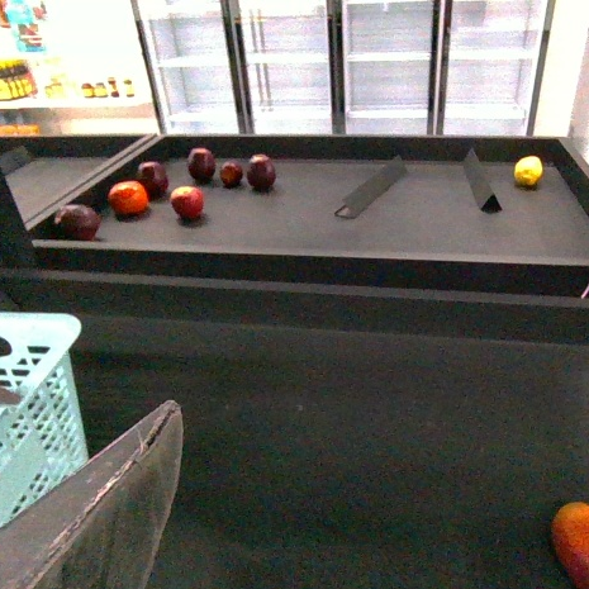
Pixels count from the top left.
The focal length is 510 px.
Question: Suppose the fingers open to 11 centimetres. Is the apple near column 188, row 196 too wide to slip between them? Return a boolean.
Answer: False

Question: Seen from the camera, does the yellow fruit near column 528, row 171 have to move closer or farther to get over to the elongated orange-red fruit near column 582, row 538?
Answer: Closer

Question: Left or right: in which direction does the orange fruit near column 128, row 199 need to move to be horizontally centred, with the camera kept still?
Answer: Right

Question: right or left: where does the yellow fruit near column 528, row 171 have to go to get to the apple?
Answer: Left

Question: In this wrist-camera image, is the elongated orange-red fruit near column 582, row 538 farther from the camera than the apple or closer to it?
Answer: Closer

